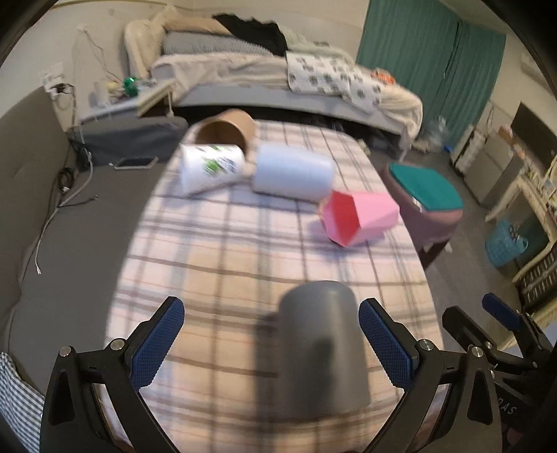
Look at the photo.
the brown paper cup located at (226, 130) or the pink angular cup located at (360, 216) in front	The pink angular cup
the pale blue cup located at (292, 172) or the grey cup located at (322, 348) farther away	The pale blue cup
farther one between the plaid-covered table located at (226, 265) and point (312, 56)	Point (312, 56)
3D distance between point (216, 114) and the white printed cup located at (209, 167)	1415 millimetres
the white printed cup located at (209, 167) observed depth	252 millimetres
distance between the pink angular cup located at (360, 216) and the pale blue cup located at (292, 172)	99 millimetres
distance from camera to point (177, 211)	265 millimetres
